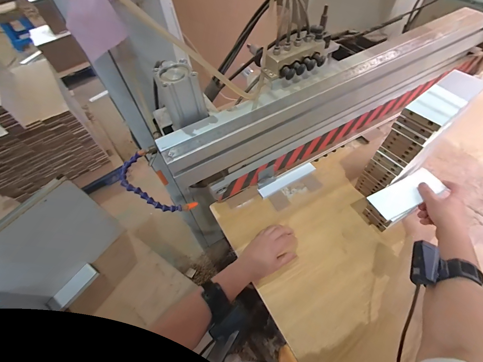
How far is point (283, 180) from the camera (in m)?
0.627
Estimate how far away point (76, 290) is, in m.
0.865
